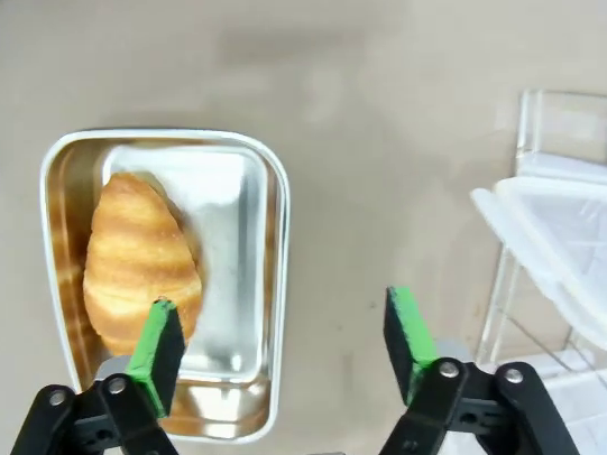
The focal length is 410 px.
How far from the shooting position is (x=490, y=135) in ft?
0.775

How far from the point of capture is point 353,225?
0.250 m

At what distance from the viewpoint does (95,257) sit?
21.1 centimetres

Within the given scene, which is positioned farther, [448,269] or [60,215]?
[448,269]

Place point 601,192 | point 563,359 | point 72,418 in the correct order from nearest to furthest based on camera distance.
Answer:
point 72,418 → point 601,192 → point 563,359

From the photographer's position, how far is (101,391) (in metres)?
0.090

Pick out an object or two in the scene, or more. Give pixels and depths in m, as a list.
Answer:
- tin (276,234): 0.247 m

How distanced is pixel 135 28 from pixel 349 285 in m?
0.209

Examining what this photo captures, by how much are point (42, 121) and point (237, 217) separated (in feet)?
0.477

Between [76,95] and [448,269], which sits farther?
[448,269]

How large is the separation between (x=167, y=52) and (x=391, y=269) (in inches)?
7.58

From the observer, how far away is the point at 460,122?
233mm

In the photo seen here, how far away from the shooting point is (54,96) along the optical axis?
0.217 meters

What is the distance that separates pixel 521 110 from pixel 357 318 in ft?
0.577

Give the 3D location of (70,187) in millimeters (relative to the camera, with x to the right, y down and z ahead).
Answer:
(-135, -23, 209)

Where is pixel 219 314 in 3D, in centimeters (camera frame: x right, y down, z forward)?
(-5.5, 5.8, 26.4)

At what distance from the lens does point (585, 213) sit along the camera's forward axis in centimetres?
25.3

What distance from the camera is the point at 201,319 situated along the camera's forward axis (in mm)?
264
